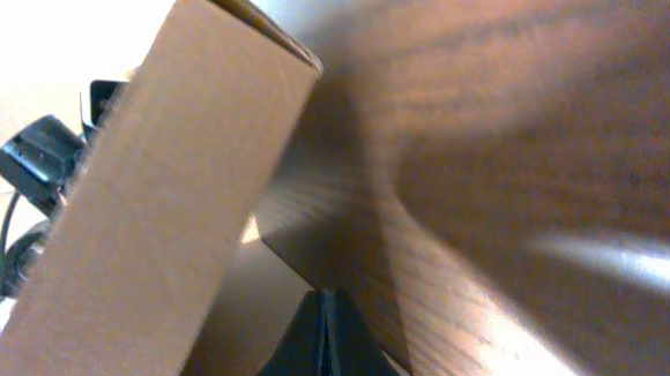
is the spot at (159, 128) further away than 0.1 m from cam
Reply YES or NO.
NO

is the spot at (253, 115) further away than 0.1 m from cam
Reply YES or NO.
NO

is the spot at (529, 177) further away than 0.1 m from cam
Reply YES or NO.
NO

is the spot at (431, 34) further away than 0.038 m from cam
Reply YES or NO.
YES

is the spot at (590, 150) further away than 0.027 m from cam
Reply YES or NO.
YES

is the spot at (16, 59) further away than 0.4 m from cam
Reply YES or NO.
YES

